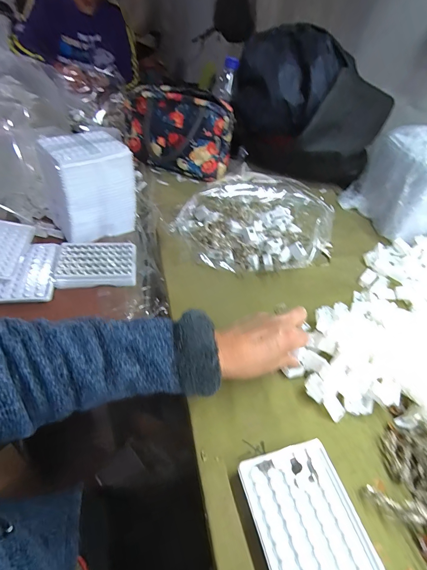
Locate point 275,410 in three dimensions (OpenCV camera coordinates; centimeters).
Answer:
(7.2, 14.5, 36.1)

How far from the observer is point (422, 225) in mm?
610

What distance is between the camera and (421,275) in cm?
57.3

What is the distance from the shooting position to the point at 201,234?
0.545 meters

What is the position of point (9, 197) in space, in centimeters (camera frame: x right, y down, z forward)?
(-39.5, -17.0, 60.1)

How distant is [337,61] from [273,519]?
77.6 centimetres

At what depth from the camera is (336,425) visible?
36.1 centimetres

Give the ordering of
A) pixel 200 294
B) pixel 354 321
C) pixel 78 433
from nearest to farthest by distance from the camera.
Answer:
1. pixel 354 321
2. pixel 200 294
3. pixel 78 433

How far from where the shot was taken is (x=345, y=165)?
0.762m

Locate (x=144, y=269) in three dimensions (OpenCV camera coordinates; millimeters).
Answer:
(-120, -27, 539)

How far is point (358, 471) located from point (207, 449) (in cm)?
16.3

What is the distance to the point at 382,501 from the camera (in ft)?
0.995

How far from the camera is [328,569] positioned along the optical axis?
263 mm

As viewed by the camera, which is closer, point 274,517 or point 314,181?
point 274,517

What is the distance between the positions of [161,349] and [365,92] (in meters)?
0.673

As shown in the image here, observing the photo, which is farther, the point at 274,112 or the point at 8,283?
the point at 274,112

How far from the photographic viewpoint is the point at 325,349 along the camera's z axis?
0.400 m

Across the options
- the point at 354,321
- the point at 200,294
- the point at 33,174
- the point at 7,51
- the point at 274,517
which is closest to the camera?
the point at 274,517

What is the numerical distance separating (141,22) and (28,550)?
2.855m

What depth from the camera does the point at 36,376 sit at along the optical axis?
0.295 meters

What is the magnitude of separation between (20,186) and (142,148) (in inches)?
10.64

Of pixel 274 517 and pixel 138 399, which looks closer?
pixel 274 517

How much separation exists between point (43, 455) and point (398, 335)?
1.036 metres
